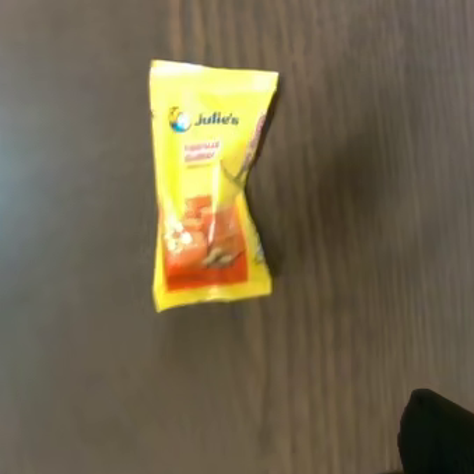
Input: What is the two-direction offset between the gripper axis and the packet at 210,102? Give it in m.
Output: Right 0.012 meters / up 0.039 meters.
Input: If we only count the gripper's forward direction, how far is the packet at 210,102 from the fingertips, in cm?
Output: 17.1 centimeters.
